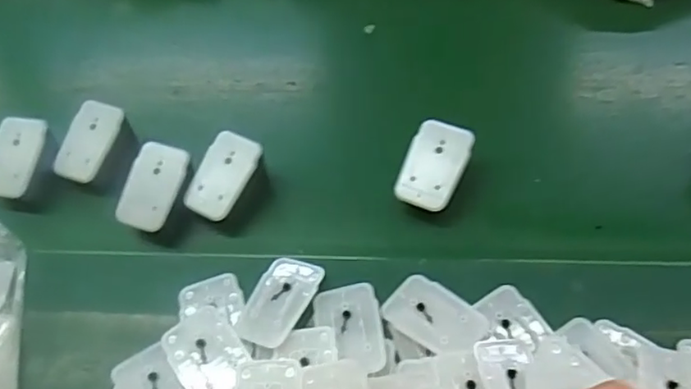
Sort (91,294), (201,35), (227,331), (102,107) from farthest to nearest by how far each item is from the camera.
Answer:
(201,35)
(102,107)
(91,294)
(227,331)

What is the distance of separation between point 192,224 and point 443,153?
21.2 cm

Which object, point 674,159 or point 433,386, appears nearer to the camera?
point 433,386

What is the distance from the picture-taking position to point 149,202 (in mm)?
467

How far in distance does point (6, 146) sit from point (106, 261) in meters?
0.13

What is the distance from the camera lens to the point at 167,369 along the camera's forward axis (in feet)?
1.33

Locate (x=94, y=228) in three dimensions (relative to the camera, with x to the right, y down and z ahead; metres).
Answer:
(-0.201, 0.028, 0.485)

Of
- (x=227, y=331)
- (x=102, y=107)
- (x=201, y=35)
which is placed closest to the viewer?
(x=227, y=331)

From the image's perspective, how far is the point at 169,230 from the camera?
48.9cm

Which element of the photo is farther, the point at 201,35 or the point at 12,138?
the point at 201,35

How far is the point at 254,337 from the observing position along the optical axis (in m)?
0.41

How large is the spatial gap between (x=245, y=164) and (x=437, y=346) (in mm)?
203

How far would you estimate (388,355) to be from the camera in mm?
396

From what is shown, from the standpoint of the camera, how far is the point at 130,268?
18.62 inches

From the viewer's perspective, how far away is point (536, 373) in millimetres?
369

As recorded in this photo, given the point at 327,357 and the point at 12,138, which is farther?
the point at 12,138

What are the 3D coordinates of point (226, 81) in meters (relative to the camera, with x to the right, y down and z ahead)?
(-0.112, -0.106, 0.563)

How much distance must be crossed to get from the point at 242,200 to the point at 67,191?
15.1 cm

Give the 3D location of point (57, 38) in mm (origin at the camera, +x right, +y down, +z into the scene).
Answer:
(-354, -191, 744)

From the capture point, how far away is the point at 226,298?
0.43 meters

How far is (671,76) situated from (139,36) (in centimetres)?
61.9

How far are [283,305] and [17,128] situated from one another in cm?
27.5

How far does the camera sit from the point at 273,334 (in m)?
0.41
